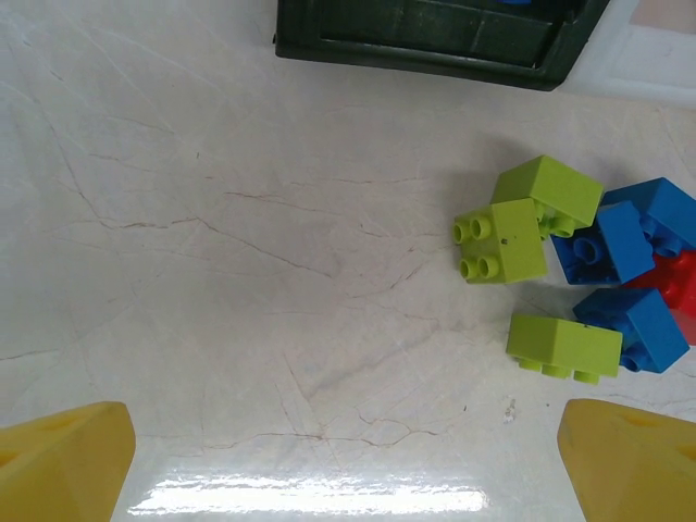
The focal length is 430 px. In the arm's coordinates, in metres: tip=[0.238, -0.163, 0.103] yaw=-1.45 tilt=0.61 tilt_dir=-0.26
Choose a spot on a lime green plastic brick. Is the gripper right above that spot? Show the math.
Lime green plastic brick: pixel (498, 238)
Going straight down, the gripper lands at: (291, 369)
Gap right in the image ≈ 0.076 m
Gap up in the image ≈ 0.051 m
Image right, in the arm's axes = (cos(yaw), sin(yaw)) = (cos(-1.45), sin(-1.45)) = (0.121, -0.993)
Image up, in the arm's axes = (-sin(yaw), cos(yaw)) = (0.993, 0.121)
Move = gap right × image right + gap up × image up = 0.076 × (0.121, -0.993) + 0.051 × (0.993, 0.121) = (0.060, -0.069) m
Goal = tip + move = (0.238, -0.163) + (0.060, -0.069) = (0.298, -0.232) m
Length of the move = √(0.060² + (-0.069)²) = 0.091 m
Lined up (within 0.02 m)? 0.091 ≥ 0.02, so no
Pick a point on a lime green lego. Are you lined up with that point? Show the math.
Lime green lego: pixel (567, 196)
Going straight down, the gripper lands at: (291, 369)
Gap right in the image ≈ 0.107 m
Gap up in the image ≈ 0.070 m
Image right, in the arm's axes = (cos(yaw), sin(yaw)) = (cos(-1.45), sin(-1.45)) = (0.121, -0.993)
Image up, in the arm's axes = (-sin(yaw), cos(yaw)) = (0.993, 0.121)
Move = gap right × image right + gap up × image up = 0.107 × (0.121, -0.993) + 0.070 × (0.993, 0.121) = (0.082, -0.098) m
Goal = tip + move = (0.238, -0.163) + (0.082, -0.098) = (0.320, -0.261) m
Length of the move = √(0.082² + (-0.098)²) = 0.128 m
Lined up (within 0.02 m)? 0.128 ≥ 0.02, so no
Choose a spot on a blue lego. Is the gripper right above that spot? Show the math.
Blue lego: pixel (610, 252)
Going straight down, the gripper lands at: (291, 369)
Gap right in the image ≈ 0.129 m
Gap up in the image ≈ 0.047 m
Image right, in the arm's axes = (cos(yaw), sin(yaw)) = (cos(-1.45), sin(-1.45)) = (0.121, -0.993)
Image up, in the arm's axes = (-sin(yaw), cos(yaw)) = (0.993, 0.121)
Move = gap right × image right + gap up × image up = 0.129 × (0.121, -0.993) + 0.047 × (0.993, 0.121) = (0.062, -0.122) m
Goal = tip + move = (0.238, -0.163) + (0.062, -0.122) = (0.300, -0.285) m
Length of the move = √(0.062² + (-0.122)²) = 0.137 m
Lined up (within 0.02 m)? 0.137 ≥ 0.02, so no
